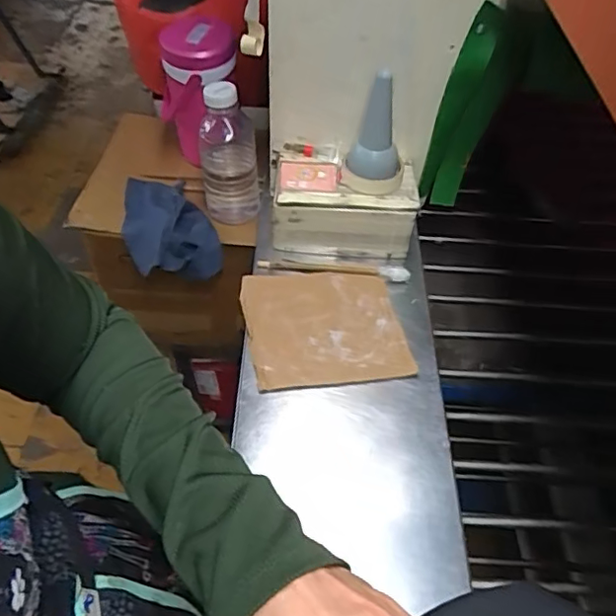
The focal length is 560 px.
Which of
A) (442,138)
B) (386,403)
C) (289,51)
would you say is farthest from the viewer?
(442,138)

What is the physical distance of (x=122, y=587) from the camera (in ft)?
1.184

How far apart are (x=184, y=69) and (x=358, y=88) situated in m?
0.330

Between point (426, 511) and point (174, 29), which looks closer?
point (426, 511)

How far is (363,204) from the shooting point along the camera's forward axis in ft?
2.472

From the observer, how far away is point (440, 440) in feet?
2.060

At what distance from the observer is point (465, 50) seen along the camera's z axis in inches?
27.78

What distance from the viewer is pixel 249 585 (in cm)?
23.2

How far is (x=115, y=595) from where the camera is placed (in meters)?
0.352

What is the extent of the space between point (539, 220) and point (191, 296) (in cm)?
64.4

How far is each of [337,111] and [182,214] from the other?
0.357m

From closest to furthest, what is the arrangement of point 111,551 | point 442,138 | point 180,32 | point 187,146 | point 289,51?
1. point 111,551
2. point 289,51
3. point 442,138
4. point 180,32
5. point 187,146

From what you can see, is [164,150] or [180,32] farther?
[164,150]

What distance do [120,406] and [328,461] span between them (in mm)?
341

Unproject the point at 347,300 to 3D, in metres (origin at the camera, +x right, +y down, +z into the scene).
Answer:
(0.053, -0.010, 0.741)

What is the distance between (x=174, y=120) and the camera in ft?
3.391

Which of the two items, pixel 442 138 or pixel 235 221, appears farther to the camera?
pixel 235 221

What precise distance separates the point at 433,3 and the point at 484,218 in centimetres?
39.8

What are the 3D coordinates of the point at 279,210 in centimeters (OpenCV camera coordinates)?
(-3.8, -13.1, 75.7)

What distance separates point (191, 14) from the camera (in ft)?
3.057

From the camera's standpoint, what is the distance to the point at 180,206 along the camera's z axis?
38.39 inches

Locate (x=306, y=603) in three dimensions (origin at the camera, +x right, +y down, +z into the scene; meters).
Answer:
(-0.001, 0.118, 0.224)

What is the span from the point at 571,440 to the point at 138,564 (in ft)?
2.466
